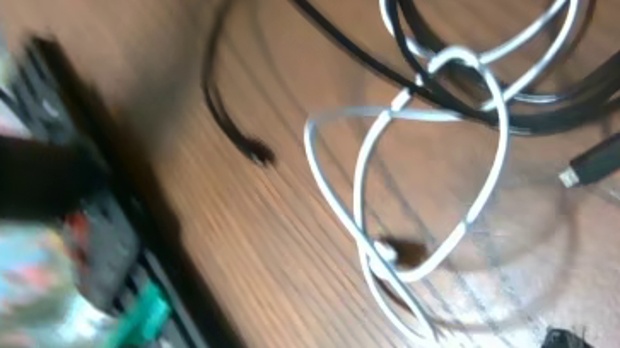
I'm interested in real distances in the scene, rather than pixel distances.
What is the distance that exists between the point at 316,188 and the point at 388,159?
0.047 metres

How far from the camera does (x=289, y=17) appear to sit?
331mm

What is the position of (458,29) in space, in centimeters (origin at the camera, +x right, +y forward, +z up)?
(6.8, 25.3, 6.6)

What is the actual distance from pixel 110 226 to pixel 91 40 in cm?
20.1

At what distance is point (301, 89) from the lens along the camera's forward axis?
12.47 inches

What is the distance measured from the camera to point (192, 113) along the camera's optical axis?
384mm

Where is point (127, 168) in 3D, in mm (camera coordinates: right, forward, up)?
(-139, 430, 4)

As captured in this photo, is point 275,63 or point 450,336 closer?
point 450,336

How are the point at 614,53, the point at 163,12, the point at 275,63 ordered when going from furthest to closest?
the point at 163,12 → the point at 275,63 → the point at 614,53

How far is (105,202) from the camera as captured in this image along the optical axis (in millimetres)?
389

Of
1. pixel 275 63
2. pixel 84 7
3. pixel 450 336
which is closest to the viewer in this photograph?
pixel 450 336

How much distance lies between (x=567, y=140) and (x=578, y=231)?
36mm

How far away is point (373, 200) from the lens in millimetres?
273

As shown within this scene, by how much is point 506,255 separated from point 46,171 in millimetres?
306

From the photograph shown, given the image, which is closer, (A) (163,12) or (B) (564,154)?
(B) (564,154)

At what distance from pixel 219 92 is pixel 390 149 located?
0.143m

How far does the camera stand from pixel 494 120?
0.234 metres

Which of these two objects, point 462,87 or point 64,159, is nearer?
point 462,87

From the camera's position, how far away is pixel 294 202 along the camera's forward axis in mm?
308

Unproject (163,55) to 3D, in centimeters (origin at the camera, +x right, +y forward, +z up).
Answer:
(-10.8, 41.6, 8.7)

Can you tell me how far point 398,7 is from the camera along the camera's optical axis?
10.93 inches

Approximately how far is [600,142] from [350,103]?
0.125 metres

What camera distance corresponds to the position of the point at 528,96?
22.7 centimetres
